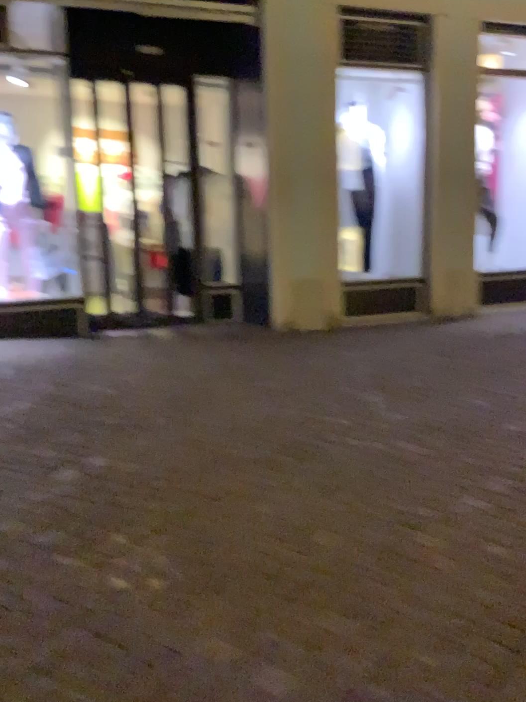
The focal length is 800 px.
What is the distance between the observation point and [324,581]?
254 cm

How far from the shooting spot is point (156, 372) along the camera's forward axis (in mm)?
4894

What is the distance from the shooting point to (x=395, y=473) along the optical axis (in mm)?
3444

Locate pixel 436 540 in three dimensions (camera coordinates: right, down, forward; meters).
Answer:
(0.62, 0.68, 2.84)

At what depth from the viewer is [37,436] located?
370 cm

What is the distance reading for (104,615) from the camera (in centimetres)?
232

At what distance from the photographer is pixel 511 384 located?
4822 mm

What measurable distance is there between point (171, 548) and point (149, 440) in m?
1.07

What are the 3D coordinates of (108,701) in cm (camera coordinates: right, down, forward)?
(-37, 84, 196)

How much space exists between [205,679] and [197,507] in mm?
1030

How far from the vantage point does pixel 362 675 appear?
82.4 inches

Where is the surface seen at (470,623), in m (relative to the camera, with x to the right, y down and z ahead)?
(0.61, 0.80, 2.34)

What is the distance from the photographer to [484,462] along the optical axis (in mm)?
3585

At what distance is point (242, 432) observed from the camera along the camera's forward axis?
391 centimetres
